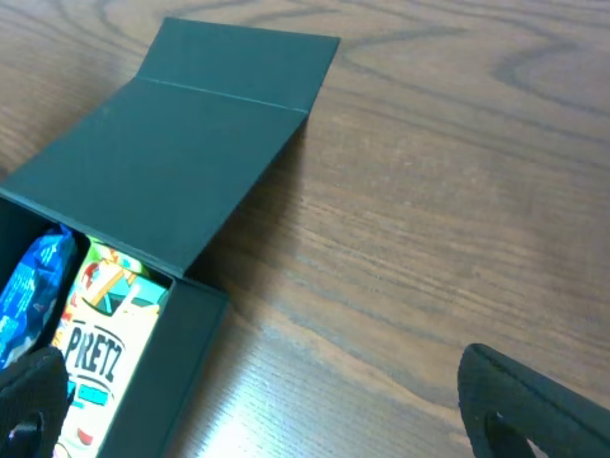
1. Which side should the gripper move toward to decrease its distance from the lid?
left
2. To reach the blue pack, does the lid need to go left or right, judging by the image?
left
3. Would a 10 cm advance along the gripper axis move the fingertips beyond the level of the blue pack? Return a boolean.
false
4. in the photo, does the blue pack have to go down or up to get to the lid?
up
